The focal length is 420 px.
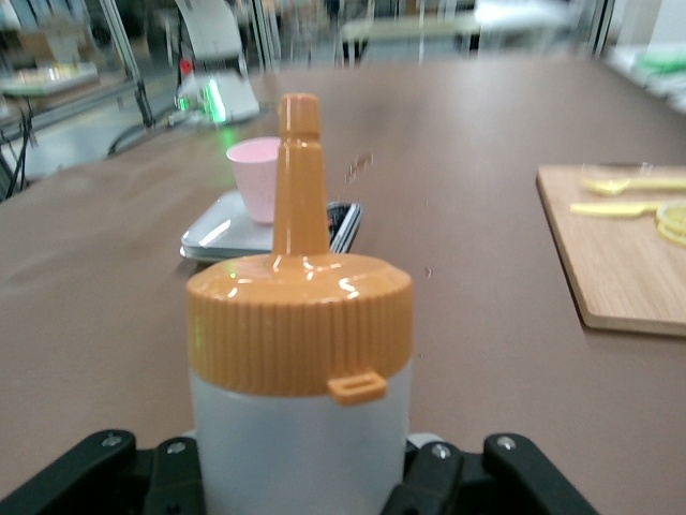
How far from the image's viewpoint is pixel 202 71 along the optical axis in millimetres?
971

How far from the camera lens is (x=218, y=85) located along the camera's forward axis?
968 millimetres

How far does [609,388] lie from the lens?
31.5 cm

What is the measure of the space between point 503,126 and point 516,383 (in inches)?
25.33

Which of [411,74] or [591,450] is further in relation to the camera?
[411,74]

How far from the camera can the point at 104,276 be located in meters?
0.504

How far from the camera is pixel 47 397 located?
1.166 feet

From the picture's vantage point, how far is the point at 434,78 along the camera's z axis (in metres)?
1.212

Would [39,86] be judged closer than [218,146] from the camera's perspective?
No

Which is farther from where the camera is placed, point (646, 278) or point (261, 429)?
point (646, 278)

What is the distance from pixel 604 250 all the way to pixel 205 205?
0.538 meters

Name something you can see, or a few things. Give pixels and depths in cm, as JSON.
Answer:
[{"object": "bottle", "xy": [300, 322], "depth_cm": 7.2}]

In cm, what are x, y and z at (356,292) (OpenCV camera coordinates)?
(0.2, 0.6, 7.8)

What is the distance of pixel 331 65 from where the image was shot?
4.956 ft

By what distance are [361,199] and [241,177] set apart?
0.678 ft

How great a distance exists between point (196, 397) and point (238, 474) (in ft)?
0.057

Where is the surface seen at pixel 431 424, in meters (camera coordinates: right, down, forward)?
(0.063, 0.121, 0.304)

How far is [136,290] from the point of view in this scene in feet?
1.558
